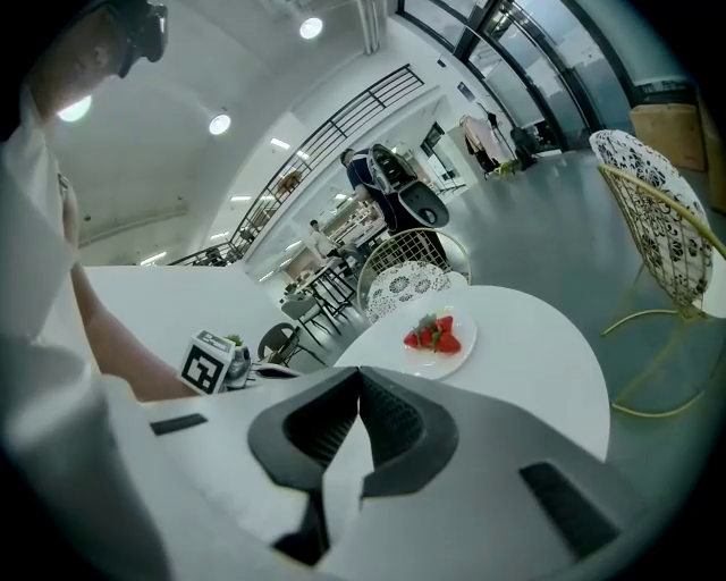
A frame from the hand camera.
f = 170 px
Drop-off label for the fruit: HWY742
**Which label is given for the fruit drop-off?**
HWY742

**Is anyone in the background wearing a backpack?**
Yes, one person is.

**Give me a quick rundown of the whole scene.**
Wide fisheye view of a bright indoor space with a grey floor, glass doors and an upper level with a black railing. A gripper is in the foreground, facing a white round table with red fruit on it and patterned chairs around it. A person is close by on the left, and other people are further back.

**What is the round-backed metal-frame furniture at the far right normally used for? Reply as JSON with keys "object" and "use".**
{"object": "chair", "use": "sitting on"}

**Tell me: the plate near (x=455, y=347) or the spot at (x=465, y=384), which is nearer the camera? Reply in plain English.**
Between the plate near (x=455, y=347) and the spot at (x=465, y=384), the one more in the foreground is the spot at (x=465, y=384).

